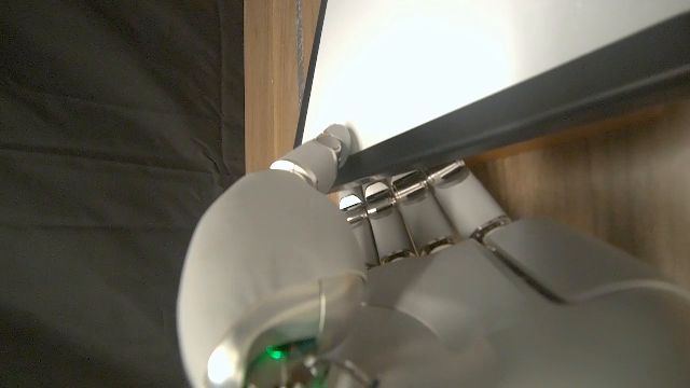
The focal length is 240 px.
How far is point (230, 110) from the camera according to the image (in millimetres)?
526

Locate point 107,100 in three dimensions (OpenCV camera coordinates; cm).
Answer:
(-39.4, -15.5, 40.7)

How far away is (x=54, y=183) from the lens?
1.196ft

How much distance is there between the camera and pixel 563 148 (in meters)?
0.12

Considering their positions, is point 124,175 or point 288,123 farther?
point 124,175

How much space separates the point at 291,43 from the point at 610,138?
0.37m

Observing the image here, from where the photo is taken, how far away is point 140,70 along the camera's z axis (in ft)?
1.43

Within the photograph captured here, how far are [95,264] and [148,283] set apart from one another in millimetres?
79

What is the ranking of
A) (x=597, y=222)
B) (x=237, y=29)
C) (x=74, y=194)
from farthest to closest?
(x=237, y=29) > (x=74, y=194) > (x=597, y=222)

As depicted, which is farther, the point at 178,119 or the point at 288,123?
the point at 178,119

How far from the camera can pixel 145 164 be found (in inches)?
17.09

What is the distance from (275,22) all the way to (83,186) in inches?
15.64

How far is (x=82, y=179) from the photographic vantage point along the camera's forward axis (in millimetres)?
384

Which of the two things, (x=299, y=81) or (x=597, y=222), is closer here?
(x=597, y=222)

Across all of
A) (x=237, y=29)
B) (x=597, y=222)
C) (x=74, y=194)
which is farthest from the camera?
(x=237, y=29)

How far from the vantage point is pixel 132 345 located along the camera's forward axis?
0.41 metres

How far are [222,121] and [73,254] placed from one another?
31.9 centimetres

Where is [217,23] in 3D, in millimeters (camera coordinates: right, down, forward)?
(-265, -352, 519)

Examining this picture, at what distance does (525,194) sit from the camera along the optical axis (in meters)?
0.13

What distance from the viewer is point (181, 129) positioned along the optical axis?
472 millimetres

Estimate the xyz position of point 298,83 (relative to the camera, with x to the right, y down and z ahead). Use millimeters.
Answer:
(-60, -154, 344)

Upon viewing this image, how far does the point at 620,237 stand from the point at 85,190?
23.70 inches

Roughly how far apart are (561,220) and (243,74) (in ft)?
1.97
